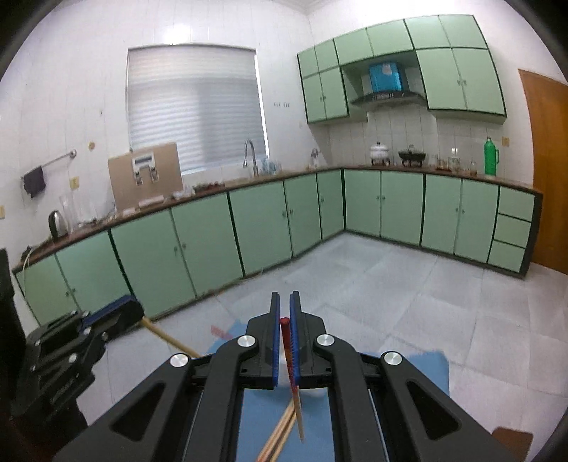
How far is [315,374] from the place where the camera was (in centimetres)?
6.1

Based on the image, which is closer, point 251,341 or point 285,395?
point 251,341

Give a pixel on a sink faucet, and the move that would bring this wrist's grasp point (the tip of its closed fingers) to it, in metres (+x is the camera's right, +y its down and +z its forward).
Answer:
[255,170], offset (-0.267, -0.713, 1.865)

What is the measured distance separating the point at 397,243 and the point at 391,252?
0.735 feet

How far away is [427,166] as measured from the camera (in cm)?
166.3

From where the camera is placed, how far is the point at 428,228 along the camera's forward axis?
167.1 centimetres

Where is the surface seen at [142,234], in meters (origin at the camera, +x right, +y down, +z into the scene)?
(-0.864, -0.046, 1.136)

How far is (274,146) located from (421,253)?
1.87 m

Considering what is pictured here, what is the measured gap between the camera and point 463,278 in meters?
1.27

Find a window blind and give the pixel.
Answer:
[195,100]

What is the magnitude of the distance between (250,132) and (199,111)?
22.74 inches

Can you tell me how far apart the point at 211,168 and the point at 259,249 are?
86.8 cm

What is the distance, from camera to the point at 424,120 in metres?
1.71

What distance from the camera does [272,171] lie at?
219.4 cm

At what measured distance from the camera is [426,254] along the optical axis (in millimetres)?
1721

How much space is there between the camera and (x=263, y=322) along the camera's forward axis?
8.9 cm

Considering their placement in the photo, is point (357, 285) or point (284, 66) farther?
point (284, 66)

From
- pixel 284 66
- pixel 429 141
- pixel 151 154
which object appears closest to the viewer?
pixel 151 154

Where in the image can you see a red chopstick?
(287,339)

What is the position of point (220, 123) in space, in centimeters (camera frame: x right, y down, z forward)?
(-60.0, -111.3, 179.0)

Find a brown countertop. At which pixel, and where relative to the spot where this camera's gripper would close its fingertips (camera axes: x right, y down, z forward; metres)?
(220,187), offset (-0.454, -0.427, 1.361)
